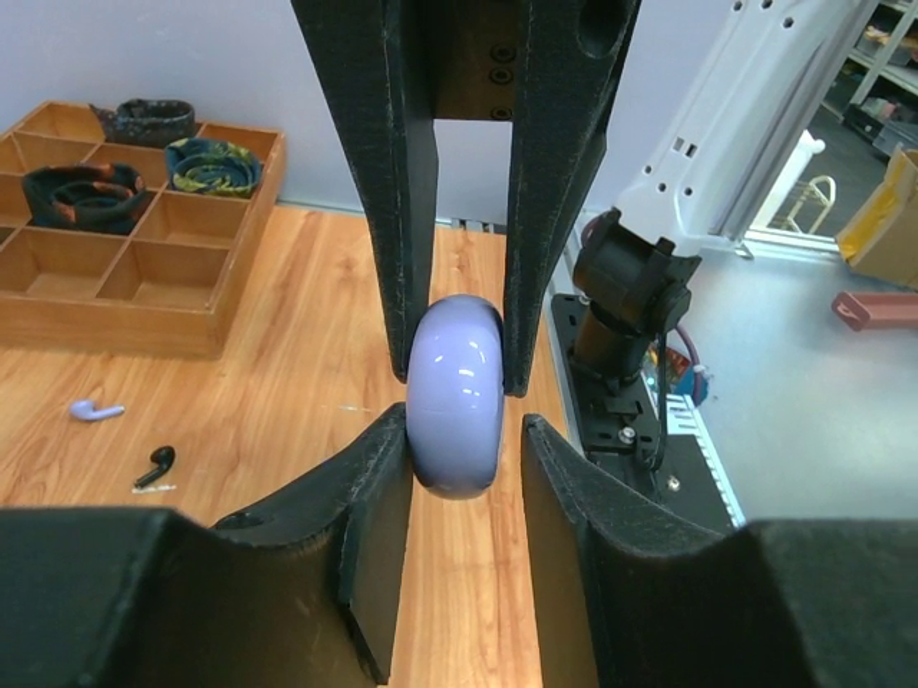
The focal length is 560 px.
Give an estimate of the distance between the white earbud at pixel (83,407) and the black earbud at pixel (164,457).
2.9 in

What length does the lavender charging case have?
1.8 in

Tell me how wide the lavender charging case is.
0.8 in

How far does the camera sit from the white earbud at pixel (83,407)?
15.3 in

